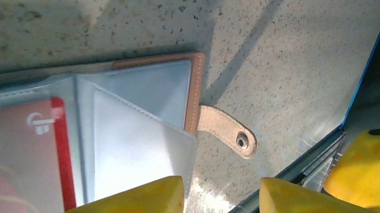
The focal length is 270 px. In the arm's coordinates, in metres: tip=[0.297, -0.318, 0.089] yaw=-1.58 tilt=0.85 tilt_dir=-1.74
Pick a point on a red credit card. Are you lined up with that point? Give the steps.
Red credit card: at (41, 155)
Going straight down, the gripper lands at: (121, 112)
Error right in the image ≈ -0.038 m
Error up in the image ≈ 0.000 m
Image right, in the arm's axes = (cos(yaw), sin(yaw)) = (cos(-1.58), sin(-1.58)) = (-0.009, -1.000)
Image up, in the arm's axes = (-sin(yaw), cos(yaw)) = (1.000, -0.009)
Move = error right × image right + error up × image up = -0.038 × (-0.009, -1.000) + 0.000 × (1.000, -0.009) = (0.000, 0.038) m
Goal = tip + move = (0.297, -0.318) + (0.000, 0.038) = (0.297, -0.280) m
Length of the move = √(0.000² + 0.038²) = 0.038 m
Lined up (within 0.02 m)? 0.038 ≥ 0.02, so no
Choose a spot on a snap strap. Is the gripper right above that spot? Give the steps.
Snap strap: at (228, 130)
Going straight down, the gripper lands at: (121, 112)
Error right in the image ≈ 0.058 m
Error up in the image ≈ -0.038 m
Image right, in the arm's axes = (cos(yaw), sin(yaw)) = (cos(-1.58), sin(-1.58)) = (-0.009, -1.000)
Image up, in the arm's axes = (-sin(yaw), cos(yaw)) = (1.000, -0.009)
Move = error right × image right + error up × image up = 0.058 × (-0.009, -1.000) + (-0.038) × (1.000, -0.009) = (-0.039, -0.058) m
Goal = tip + move = (0.297, -0.318) + (-0.039, -0.058) = (0.258, -0.376) m
Length of the move = √((-0.039)² + (-0.058)²) = 0.070 m
Lined up (within 0.02 m)? 0.070 ≥ 0.02, so no
